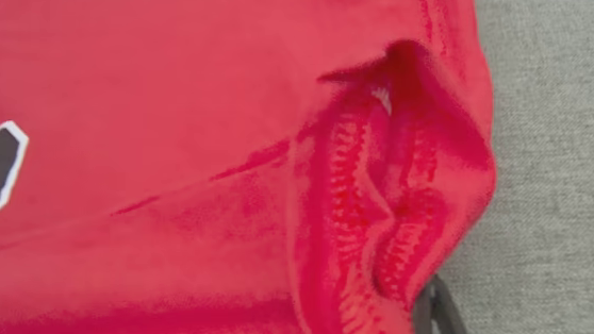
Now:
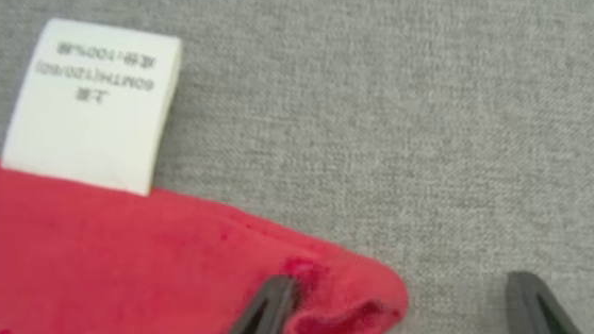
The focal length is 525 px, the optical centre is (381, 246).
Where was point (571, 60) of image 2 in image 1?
out of view
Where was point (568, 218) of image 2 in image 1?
out of view
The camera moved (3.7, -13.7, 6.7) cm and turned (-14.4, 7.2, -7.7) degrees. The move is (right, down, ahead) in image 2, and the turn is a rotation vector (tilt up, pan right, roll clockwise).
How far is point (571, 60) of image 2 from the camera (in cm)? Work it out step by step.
Match in image 1: out of view, so can't triangulate
Depth ≈ 13.3 cm
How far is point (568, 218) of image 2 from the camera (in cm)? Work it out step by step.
Match in image 1: out of view, so can't triangulate
Depth ≈ 11.6 cm
